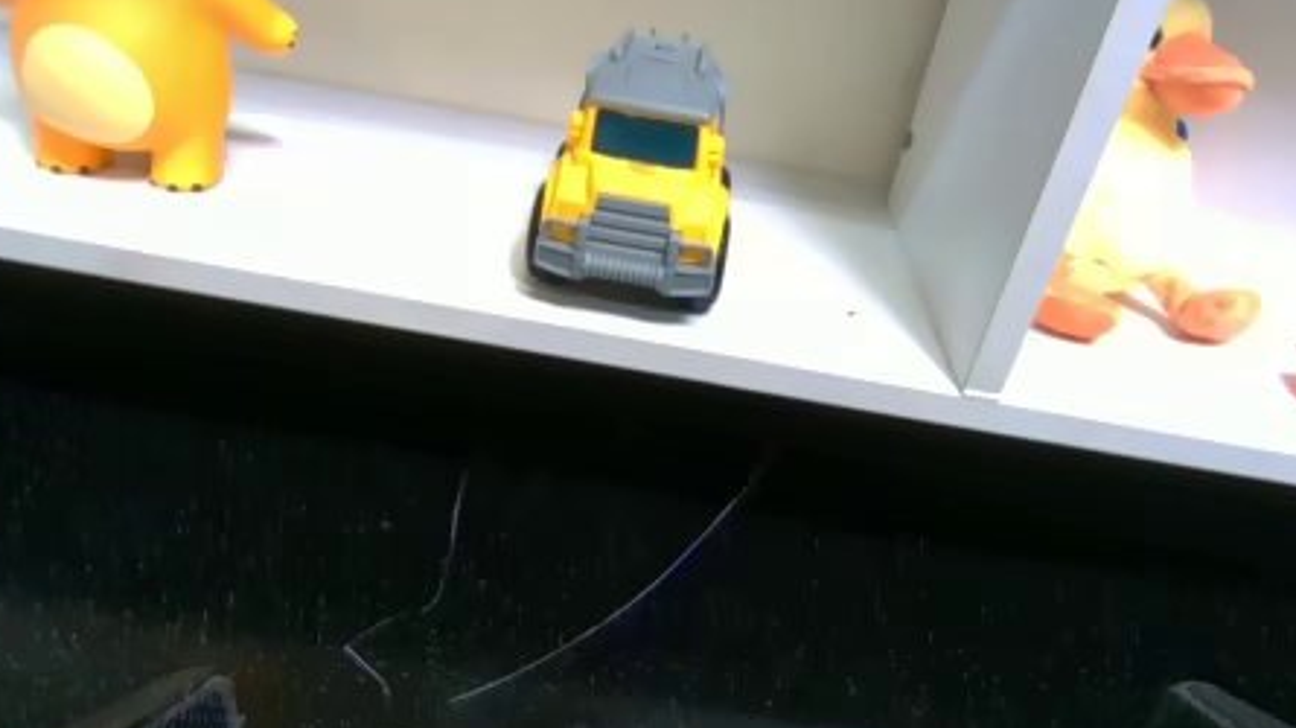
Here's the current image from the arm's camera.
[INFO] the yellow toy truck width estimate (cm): 5.3
